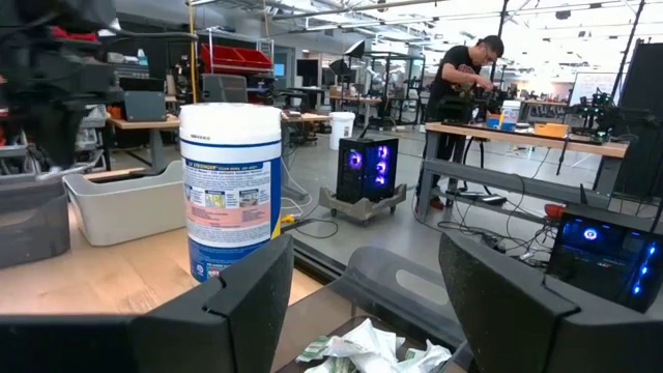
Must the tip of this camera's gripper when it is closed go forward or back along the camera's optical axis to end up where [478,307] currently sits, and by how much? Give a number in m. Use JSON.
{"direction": "back", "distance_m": 0.025}

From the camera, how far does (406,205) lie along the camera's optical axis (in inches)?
124.13

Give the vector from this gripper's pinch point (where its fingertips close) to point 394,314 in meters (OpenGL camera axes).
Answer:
(0.054, -0.112, -0.240)

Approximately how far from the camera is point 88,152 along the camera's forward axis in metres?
2.44

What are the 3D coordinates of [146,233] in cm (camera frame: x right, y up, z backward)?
(-28.8, -7.1, -52.4)

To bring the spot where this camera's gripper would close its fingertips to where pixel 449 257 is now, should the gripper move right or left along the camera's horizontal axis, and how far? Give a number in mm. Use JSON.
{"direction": "right", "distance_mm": 24}

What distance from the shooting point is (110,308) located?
0.36m

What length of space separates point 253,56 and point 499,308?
4.01 m

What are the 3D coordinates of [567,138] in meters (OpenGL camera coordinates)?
(1.133, 0.240, -1.616)

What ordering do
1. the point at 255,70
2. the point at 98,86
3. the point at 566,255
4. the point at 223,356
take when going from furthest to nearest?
1. the point at 255,70
2. the point at 566,255
3. the point at 98,86
4. the point at 223,356

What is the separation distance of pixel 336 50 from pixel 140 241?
16.669ft

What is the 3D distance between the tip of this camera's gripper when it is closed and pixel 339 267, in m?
0.33

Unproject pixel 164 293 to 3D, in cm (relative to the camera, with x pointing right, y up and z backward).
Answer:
(-19.5, -12.3, -39.1)

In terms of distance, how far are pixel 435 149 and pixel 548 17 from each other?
3535mm

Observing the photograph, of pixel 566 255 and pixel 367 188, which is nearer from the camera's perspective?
pixel 566 255

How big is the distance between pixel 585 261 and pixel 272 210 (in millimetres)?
1905

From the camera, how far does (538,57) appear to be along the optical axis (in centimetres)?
462.0

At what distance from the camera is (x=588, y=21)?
13.978ft

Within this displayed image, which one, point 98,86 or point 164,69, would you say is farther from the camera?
point 164,69

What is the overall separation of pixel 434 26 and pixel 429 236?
12.204ft

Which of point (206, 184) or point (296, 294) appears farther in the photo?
point (296, 294)

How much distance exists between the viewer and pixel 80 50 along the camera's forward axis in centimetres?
38.2

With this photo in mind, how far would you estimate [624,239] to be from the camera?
5.203 ft

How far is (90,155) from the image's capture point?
8.073 ft

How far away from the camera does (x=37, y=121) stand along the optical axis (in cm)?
37.3

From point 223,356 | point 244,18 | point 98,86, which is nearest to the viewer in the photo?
point 223,356

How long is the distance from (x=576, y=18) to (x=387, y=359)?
5567 mm
